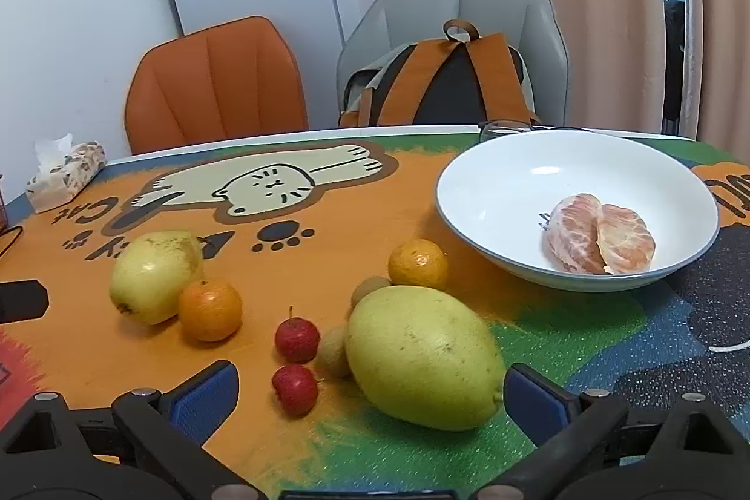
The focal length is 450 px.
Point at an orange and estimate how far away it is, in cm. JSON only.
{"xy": [209, 310], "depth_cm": 26.6}
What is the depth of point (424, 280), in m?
0.26
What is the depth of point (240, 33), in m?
1.04
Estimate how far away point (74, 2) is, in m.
0.79
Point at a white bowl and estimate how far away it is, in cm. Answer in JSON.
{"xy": [502, 198], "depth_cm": 33.9}
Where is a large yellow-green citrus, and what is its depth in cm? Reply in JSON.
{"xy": [424, 358], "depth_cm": 17.7}
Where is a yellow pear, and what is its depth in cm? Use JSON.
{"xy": [155, 276], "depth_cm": 27.8}
